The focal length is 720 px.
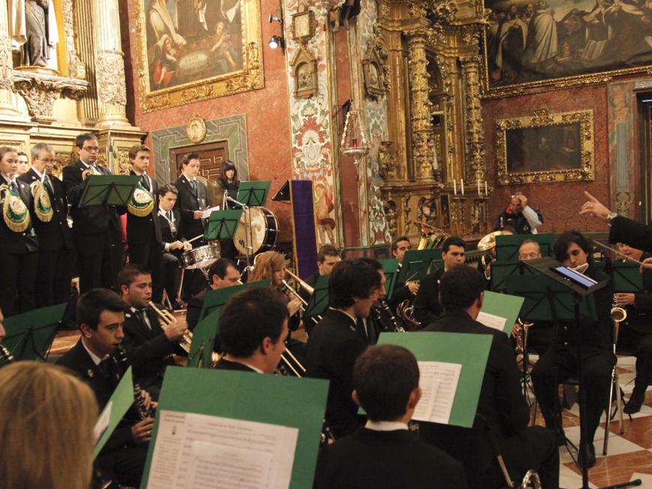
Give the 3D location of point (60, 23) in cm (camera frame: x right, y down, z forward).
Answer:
(-464, -386, 1261)

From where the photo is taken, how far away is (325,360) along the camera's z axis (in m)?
3.33

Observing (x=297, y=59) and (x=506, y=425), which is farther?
(x=297, y=59)

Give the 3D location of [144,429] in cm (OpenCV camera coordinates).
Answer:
(-80, 81, 314)

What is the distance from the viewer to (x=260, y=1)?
11.1 meters

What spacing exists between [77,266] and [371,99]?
484 centimetres

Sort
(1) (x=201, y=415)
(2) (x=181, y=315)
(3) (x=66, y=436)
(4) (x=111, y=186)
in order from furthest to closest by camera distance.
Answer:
(2) (x=181, y=315) > (4) (x=111, y=186) > (1) (x=201, y=415) > (3) (x=66, y=436)

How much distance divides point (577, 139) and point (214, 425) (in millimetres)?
11870

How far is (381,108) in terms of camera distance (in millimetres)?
10653

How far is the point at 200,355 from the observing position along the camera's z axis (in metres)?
3.52

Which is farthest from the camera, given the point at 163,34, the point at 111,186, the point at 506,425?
the point at 163,34

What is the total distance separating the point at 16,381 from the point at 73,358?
7.00 feet

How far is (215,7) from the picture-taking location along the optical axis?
1179 centimetres

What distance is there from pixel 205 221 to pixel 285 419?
8.03 m

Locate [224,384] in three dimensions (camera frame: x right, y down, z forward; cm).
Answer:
(-30, 41, 208)

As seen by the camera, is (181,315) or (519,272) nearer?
(519,272)

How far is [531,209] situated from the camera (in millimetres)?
11639

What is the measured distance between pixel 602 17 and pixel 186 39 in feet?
23.2

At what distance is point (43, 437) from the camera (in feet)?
4.47

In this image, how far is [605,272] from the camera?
534 cm

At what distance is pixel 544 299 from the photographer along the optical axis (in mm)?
4291

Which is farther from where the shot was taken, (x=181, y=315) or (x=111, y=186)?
(x=181, y=315)

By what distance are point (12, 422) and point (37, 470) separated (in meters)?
0.10
